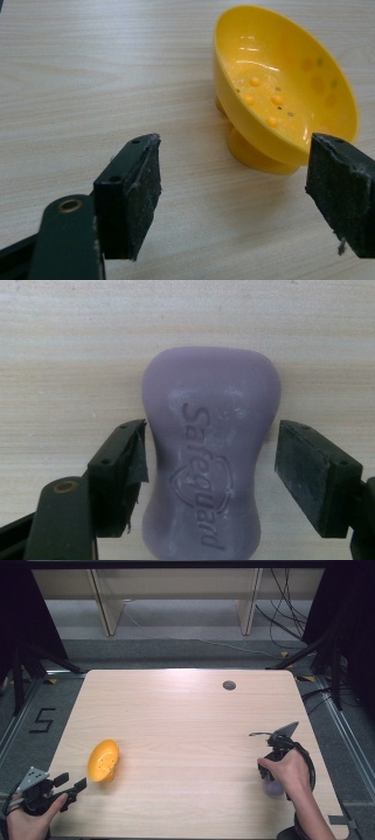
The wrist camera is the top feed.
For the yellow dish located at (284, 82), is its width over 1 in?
yep
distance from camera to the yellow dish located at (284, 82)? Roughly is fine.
Looks like 19 cm.
